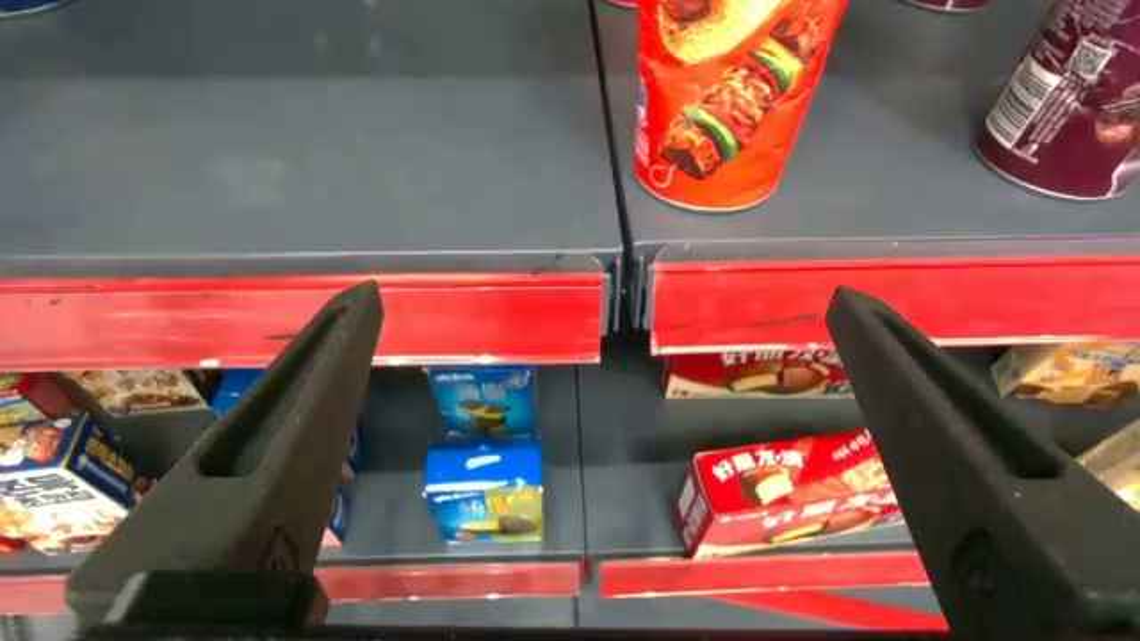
[request] A vertical partition drawn in the image halfway between the can at (731,52) and the red edge strip at (469,579) splits the picture in two. Which part holds the can at (731,52): right or left?
A) right
B) left
[reply] A) right
[request] If I'm facing the camera, should I look to my left or right of the red edge strip at (469,579) to find the can at (731,52)?
A) right
B) left
[reply] B) left
[request] If you crop this photo from the top edge downward, is the can at (731,52) the last of the two to be cut away, compared with the blue cookie pack at (481,474)?
A) no
B) yes
[reply] A) no
